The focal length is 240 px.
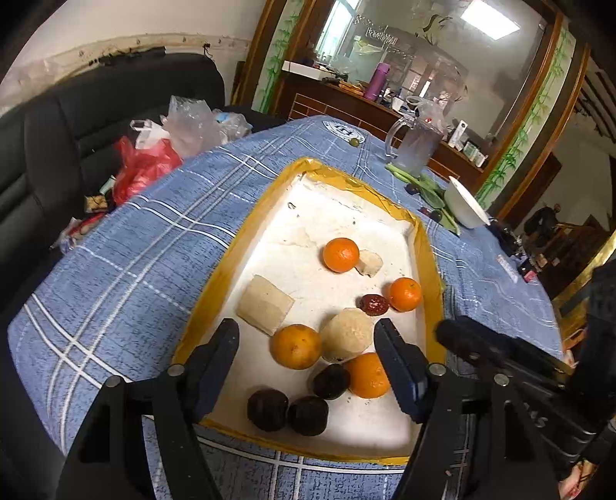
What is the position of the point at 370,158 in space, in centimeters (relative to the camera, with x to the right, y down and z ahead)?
(14.9, -23.4, 50.4)

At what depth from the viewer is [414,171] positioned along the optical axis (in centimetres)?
49.5

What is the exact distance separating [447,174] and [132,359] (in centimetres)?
133.2

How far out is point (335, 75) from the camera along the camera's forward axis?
3.361ft

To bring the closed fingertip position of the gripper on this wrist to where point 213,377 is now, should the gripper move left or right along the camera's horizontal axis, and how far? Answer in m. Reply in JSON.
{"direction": "left", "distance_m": 0.035}

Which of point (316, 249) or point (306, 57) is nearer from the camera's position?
point (316, 249)

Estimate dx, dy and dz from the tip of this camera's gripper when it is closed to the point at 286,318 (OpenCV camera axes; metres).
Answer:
(-0.016, 0.012, 0.053)

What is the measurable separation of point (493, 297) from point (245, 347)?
40.6 centimetres

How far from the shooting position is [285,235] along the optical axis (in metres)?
0.24

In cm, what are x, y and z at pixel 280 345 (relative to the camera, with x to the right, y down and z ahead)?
(-1.7, 5.6, 14.7)

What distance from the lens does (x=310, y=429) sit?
0.12 meters

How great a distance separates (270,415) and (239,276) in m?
0.11

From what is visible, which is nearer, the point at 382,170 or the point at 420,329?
the point at 420,329

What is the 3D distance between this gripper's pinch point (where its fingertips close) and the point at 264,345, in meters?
0.05

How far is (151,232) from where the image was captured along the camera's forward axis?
17.7 cm

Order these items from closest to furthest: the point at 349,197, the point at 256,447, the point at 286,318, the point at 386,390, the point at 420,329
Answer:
the point at 256,447, the point at 386,390, the point at 286,318, the point at 420,329, the point at 349,197

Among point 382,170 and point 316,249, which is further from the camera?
point 382,170

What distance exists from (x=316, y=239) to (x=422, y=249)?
134 mm

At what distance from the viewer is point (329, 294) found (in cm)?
21.4

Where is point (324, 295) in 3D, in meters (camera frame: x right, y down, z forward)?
(0.016, 0.032, 0.211)

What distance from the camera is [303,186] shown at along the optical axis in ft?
0.98

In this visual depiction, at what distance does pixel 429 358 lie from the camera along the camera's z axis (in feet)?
0.58

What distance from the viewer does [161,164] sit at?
0.49 metres

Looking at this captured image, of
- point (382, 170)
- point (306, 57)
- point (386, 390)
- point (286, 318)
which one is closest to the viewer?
point (386, 390)

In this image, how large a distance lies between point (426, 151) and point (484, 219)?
0.713ft

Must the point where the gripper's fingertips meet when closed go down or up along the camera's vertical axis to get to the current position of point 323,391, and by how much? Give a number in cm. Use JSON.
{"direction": "down", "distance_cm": 5.2}

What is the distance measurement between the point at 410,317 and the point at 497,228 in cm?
55.6
